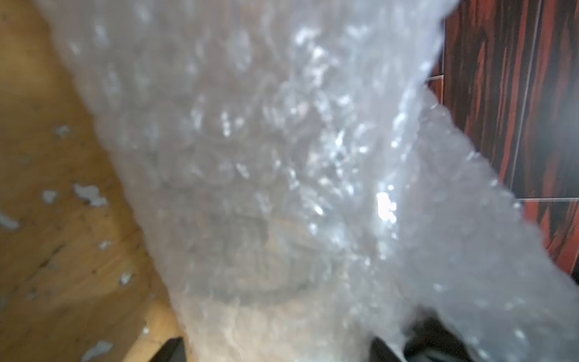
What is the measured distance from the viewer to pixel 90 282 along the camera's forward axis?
0.262 feet

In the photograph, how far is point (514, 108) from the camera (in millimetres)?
503

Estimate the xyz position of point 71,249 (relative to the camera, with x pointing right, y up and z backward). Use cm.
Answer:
(-6.9, -2.0, -7.6)

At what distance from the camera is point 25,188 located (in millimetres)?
66

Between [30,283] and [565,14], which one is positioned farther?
[565,14]

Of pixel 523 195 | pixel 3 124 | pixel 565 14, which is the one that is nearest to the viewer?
pixel 3 124

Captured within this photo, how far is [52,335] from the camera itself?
69 millimetres

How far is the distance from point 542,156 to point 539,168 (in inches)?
0.87

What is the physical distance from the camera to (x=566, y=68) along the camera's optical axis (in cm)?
46.0

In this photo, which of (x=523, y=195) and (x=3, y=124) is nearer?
(x=3, y=124)

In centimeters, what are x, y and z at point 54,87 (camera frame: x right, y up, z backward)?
(-7.0, 2.6, -7.4)

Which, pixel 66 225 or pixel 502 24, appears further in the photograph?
pixel 502 24

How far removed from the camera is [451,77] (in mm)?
505

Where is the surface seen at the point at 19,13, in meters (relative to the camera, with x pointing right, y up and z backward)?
(-0.072, 0.042, -0.066)

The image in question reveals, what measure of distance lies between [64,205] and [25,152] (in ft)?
0.06

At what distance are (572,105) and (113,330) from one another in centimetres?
66.4

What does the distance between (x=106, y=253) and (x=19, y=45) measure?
2.43 inches

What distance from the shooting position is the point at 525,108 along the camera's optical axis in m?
0.50

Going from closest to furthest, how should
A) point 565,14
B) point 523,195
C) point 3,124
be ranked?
point 3,124 → point 565,14 → point 523,195

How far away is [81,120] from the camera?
0.08 metres

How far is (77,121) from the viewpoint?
7.9 cm

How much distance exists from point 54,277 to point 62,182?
0.03 meters
